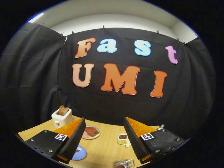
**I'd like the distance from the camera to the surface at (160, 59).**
66.5 cm

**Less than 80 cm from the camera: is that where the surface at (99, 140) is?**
yes

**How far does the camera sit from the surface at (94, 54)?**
79.1 cm

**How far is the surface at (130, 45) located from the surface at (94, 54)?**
42.5 cm

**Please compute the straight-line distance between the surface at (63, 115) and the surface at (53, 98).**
57.6 cm

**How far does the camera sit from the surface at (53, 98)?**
82.7 cm

